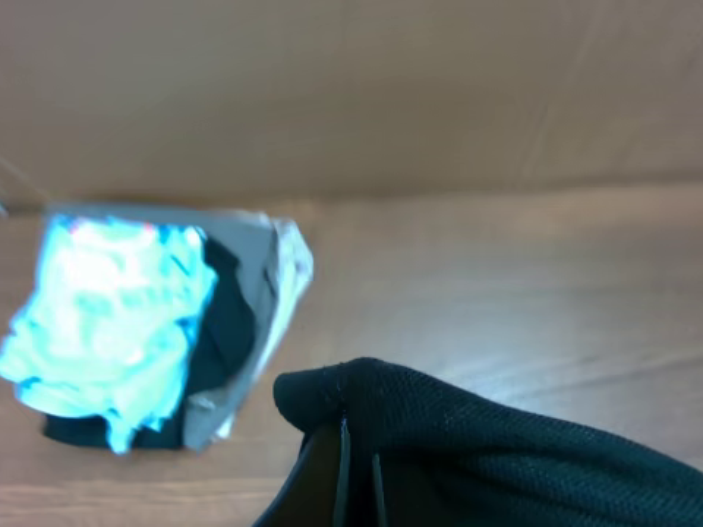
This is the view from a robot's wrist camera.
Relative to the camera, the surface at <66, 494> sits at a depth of 532 millimeters.
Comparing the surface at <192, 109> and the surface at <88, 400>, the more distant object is the surface at <192, 109>.
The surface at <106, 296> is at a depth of 473 millimeters.
